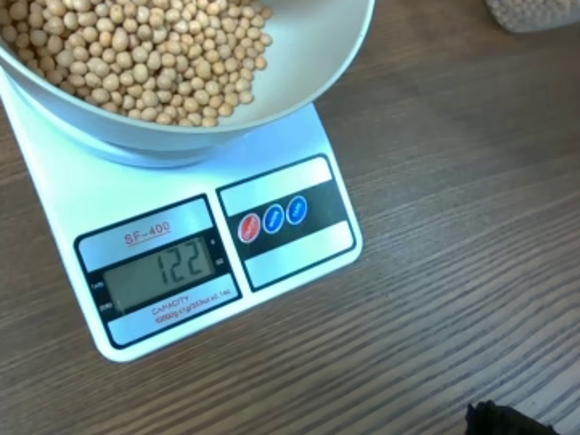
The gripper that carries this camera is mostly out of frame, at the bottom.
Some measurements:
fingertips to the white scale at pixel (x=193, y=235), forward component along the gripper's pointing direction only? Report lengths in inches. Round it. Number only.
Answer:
6
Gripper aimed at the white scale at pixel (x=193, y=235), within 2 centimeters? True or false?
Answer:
false
